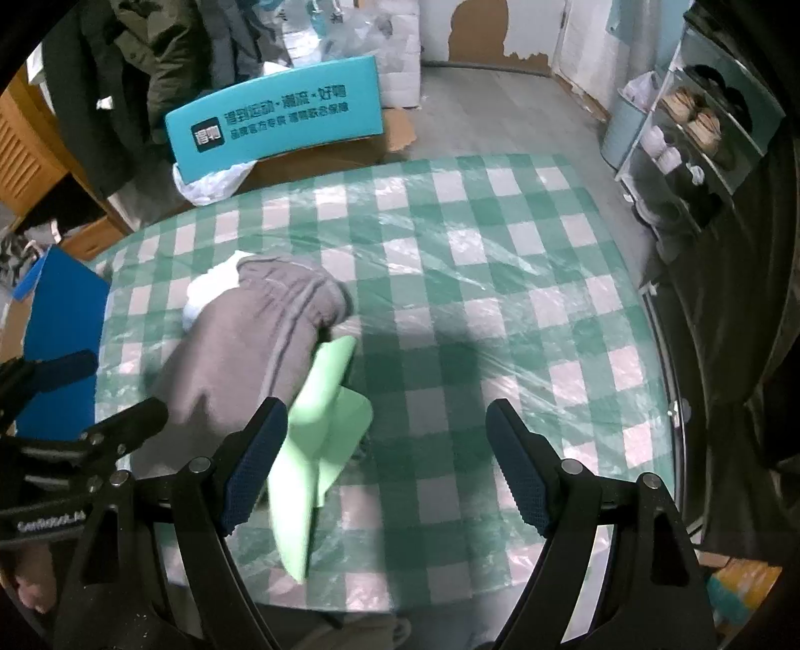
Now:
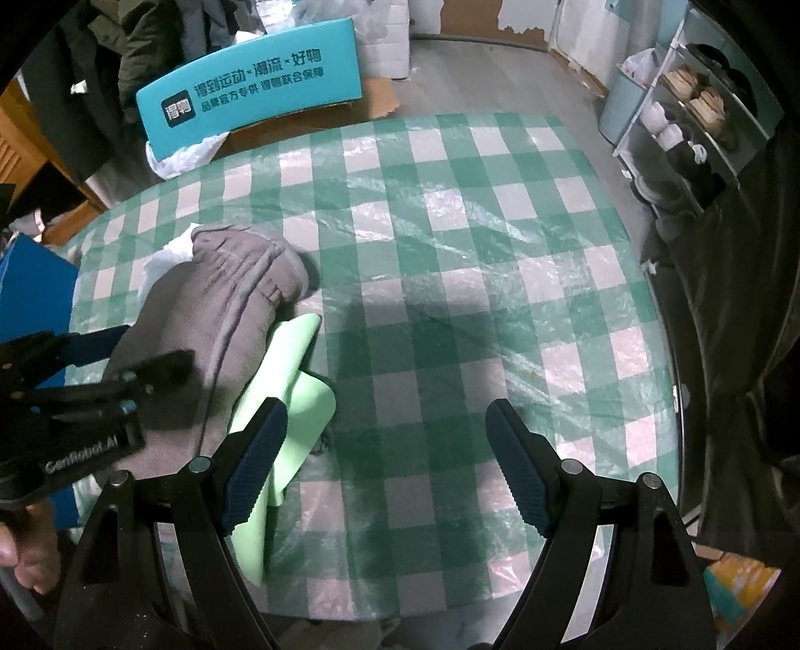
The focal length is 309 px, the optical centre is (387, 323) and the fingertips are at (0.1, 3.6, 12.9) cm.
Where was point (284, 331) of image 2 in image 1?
[325, 351]
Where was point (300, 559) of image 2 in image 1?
[339, 555]
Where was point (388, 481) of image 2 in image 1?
[419, 482]
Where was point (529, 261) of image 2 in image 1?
[538, 291]
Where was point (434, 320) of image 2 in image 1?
[458, 343]
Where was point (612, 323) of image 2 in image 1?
[610, 343]
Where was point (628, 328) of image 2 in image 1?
[624, 347]
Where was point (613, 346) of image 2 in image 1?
[611, 362]
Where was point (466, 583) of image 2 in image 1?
[489, 572]
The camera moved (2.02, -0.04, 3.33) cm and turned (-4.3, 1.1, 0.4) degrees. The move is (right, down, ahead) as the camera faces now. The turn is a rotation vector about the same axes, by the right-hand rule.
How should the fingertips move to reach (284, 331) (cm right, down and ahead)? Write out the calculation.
Same point in image 1: (325, 351)
Lens distortion: too large to triangulate
Depth ~ 19.3 cm
Right of the camera ~ -6.7 cm
Down from the camera ~ 0.5 cm
Offset = (right, down, depth) - fingertips = (-6.7, 0.5, 19.3) - (0.1, 3.6, 12.9) = (-6.8, -3.1, 6.4) cm
Is that point where the fingertips would close? no
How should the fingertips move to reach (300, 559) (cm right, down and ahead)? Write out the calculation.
Same point in image 1: (339, 555)
Lens distortion: too large to triangulate
Depth ~ 15.4 cm
Right of the camera ~ -5.7 cm
Down from the camera ~ 15.5 cm
Offset = (right, down, depth) - fingertips = (-5.7, 15.5, 15.4) - (0.1, 3.6, 12.9) = (-5.8, 11.9, 2.5) cm
Is that point where the fingertips would close? no
